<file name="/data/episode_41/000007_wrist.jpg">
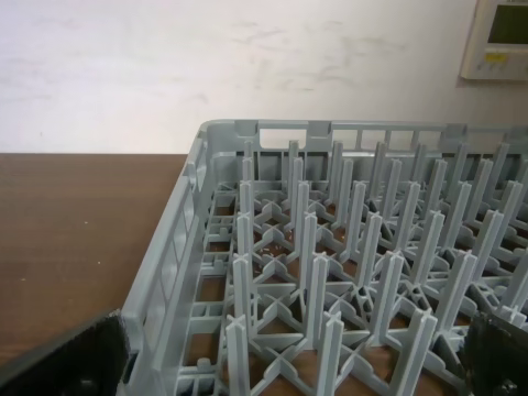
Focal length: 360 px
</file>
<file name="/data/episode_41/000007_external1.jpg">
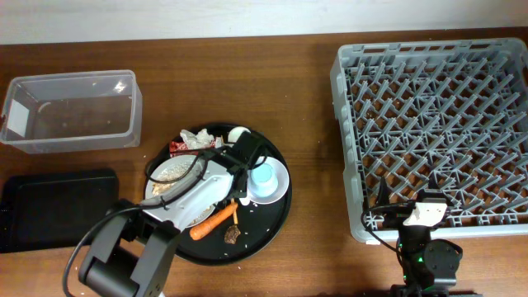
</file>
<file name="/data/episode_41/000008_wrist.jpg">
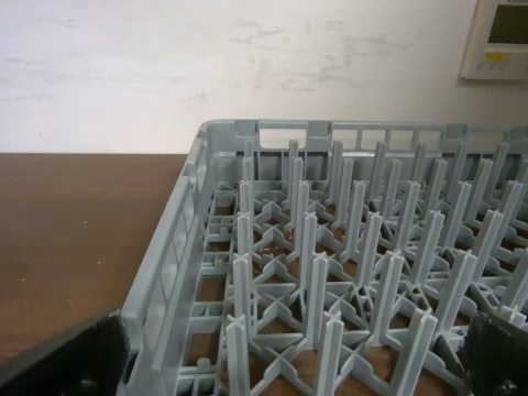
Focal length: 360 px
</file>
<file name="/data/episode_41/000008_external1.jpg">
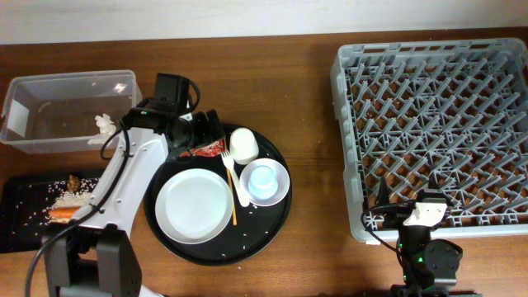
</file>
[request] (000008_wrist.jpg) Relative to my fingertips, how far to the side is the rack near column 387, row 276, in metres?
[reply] right 0.066
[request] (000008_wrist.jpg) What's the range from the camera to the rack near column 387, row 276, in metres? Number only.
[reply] 0.258
